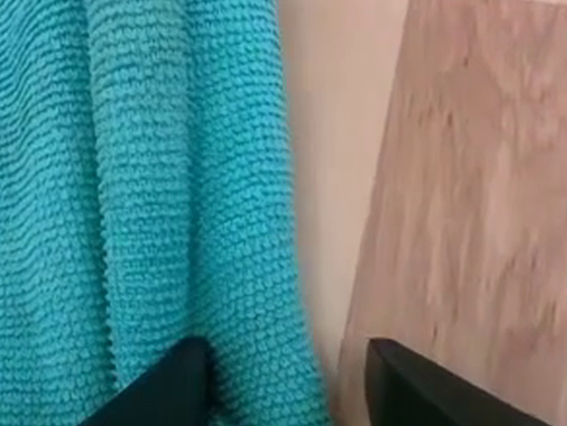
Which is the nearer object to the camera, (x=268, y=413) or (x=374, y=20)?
(x=268, y=413)

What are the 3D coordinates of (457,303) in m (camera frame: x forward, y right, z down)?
(0.107, 0.029, 0.015)

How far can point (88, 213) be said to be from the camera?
110 mm

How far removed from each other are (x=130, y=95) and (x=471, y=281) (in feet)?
0.218

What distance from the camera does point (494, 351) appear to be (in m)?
0.105

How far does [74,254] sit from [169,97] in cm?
3.2

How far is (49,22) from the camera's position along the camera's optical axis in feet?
0.383

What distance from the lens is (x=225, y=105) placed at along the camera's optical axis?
0.374ft

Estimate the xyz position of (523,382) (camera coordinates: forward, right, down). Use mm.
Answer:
(104, 39, 28)

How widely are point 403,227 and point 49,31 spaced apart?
0.074 m

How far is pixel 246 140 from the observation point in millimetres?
112

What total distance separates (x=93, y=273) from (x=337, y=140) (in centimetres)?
5.0

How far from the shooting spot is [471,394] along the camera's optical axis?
8.3 centimetres

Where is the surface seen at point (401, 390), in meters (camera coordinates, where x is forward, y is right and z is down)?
(0.088, 0.016, 0.025)

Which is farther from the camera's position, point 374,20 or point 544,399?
point 374,20

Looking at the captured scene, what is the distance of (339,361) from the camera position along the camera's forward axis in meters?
0.106

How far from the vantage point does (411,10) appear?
12.4cm

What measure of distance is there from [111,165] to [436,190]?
5.7 cm

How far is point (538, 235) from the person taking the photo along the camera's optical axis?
11.1 centimetres

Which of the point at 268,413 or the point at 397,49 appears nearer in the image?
the point at 268,413

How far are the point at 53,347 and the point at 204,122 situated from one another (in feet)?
0.157
